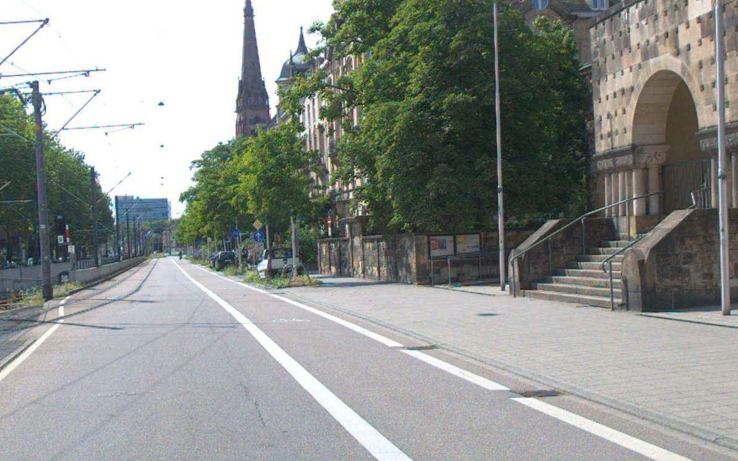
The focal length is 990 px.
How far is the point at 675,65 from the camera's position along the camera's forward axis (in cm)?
2256

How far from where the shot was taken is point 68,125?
35673 millimetres

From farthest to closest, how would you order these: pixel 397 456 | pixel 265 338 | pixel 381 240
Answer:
pixel 381 240 → pixel 265 338 → pixel 397 456

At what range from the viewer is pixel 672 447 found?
25.7ft

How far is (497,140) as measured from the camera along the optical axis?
33870mm

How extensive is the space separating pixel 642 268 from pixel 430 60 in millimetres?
15811

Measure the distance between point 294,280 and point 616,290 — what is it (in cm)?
2159

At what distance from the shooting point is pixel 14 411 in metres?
9.73

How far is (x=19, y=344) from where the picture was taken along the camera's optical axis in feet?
53.4

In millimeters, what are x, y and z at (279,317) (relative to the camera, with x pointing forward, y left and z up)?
(22069, 2002, -1857)

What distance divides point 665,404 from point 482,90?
2393cm

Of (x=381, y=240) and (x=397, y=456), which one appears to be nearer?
(x=397, y=456)

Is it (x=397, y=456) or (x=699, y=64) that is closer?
(x=397, y=456)

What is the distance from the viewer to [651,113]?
2460 cm

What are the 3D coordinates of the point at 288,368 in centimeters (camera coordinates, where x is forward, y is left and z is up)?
(1308, 107, -174)

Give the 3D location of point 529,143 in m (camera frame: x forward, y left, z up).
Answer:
(35.35, -5.66, 2.92)

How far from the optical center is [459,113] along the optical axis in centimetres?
3259

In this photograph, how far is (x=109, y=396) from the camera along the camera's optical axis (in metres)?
10.6

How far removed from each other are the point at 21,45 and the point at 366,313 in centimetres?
1088

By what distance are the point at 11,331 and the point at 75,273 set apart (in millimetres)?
28739

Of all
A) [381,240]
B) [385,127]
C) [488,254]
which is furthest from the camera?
[381,240]

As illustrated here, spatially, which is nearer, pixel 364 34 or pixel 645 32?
pixel 645 32

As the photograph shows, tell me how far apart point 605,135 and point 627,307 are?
762 cm
